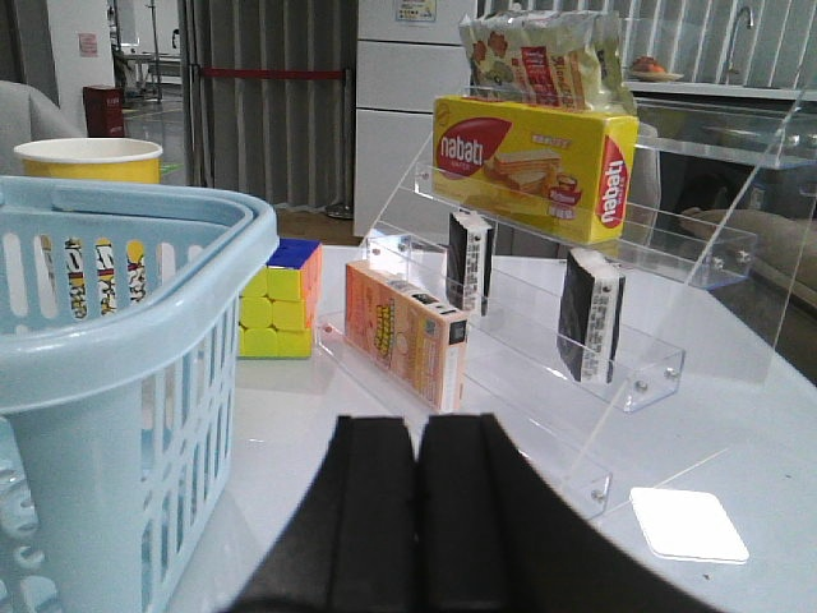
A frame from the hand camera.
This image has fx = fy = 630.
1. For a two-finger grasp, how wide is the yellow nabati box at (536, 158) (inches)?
Approximately 4 inches.
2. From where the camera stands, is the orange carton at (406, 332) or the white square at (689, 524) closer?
It looks like the white square is nearer.
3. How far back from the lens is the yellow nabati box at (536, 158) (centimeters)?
49 centimeters, roughly.
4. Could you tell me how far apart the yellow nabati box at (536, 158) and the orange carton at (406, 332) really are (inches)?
It's about 7 inches.
